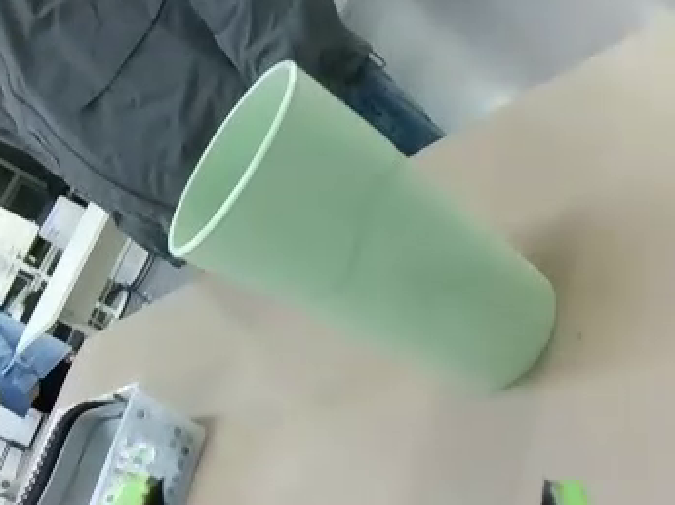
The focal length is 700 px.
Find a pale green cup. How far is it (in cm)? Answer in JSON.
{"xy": [303, 207], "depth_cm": 24.3}
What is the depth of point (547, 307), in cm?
30.4
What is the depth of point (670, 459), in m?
0.222
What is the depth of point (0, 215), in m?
4.399
